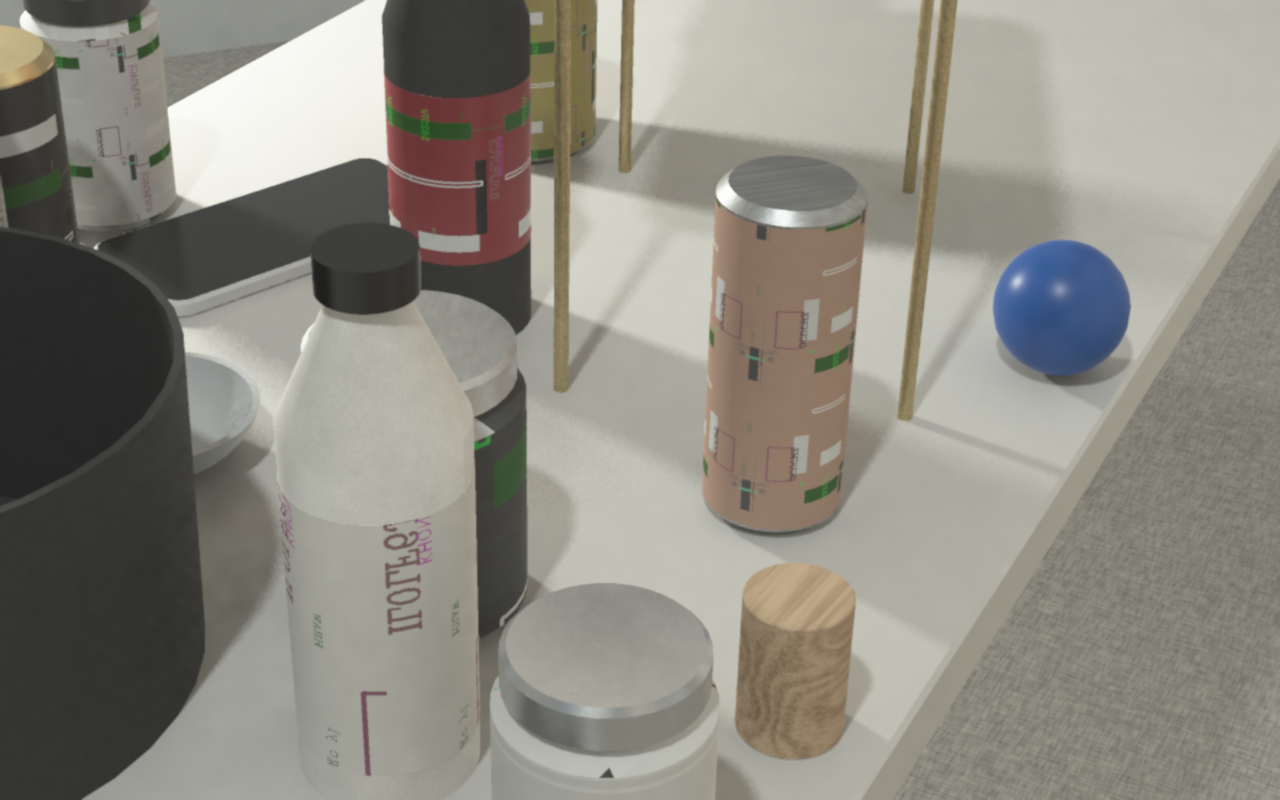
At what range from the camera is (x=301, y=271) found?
3.073 feet

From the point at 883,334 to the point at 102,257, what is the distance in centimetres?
35.2

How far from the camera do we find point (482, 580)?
27.47 inches

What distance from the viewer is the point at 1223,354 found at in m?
2.495

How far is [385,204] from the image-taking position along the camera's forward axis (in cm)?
98.6

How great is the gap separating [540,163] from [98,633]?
0.477 metres

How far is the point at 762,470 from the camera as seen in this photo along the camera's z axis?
757 mm

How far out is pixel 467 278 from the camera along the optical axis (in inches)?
34.29

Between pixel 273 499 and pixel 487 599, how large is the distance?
0.410 ft

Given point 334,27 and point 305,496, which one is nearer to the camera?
point 305,496

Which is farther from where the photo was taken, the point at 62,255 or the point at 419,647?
the point at 62,255

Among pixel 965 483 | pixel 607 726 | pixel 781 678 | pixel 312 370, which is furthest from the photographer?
pixel 965 483

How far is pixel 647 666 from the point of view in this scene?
554mm

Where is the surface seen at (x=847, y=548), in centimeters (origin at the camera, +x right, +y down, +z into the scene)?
(7.7, 5.5, 77.0)

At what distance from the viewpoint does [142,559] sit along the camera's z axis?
633 mm

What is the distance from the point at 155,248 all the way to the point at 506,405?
12.72 inches

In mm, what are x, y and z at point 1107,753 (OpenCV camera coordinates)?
(421, 318, 1873)
